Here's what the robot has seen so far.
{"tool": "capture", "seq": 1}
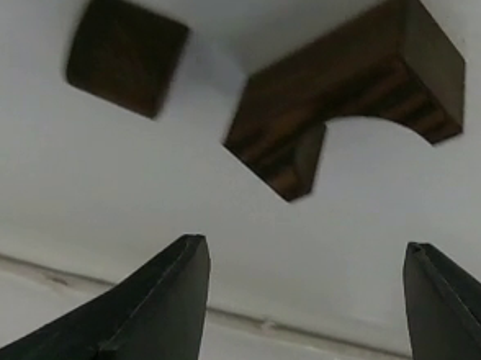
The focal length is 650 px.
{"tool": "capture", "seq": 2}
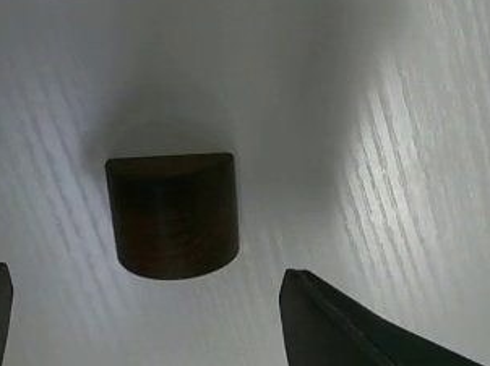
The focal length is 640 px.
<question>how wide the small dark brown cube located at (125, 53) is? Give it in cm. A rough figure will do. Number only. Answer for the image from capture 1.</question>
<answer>3</answer>
